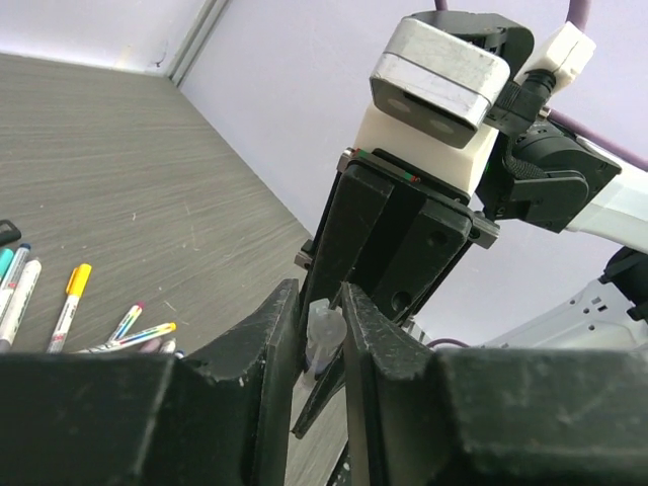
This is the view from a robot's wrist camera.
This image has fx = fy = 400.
How far does the camera sit from point x=408, y=274?
(a) 6.0 cm
(b) 10.2 cm
(c) 17.2 cm
=> (c)
How far does the camera sit from the translucent pen cap @ x=321, y=338?
(a) 17.4 cm
(b) 4.5 cm
(c) 11.1 cm
(d) 7.0 cm
=> (a)
How far does the camera sit from point x=44, y=77?
(a) 33.3 cm
(b) 96.1 cm
(c) 19.6 cm
(d) 56.6 cm
=> (d)
How far does the camera sit from point x=277, y=468?
(a) 9.1 cm
(b) 13.0 cm
(c) 26.4 cm
(d) 18.6 cm
=> (a)
How far does the camera sit from point x=516, y=187?
(a) 11.9 cm
(b) 47.4 cm
(c) 5.9 cm
(d) 23.7 cm
=> (d)
How far does the camera sit from point x=54, y=333?
(a) 19.4 cm
(b) 34.4 cm
(c) 108.1 cm
(d) 61.0 cm
=> (b)
Estimate how far from the lens point x=392, y=194 is.
(a) 52.4 cm
(b) 24.9 cm
(c) 36.1 cm
(d) 17.2 cm
=> (d)
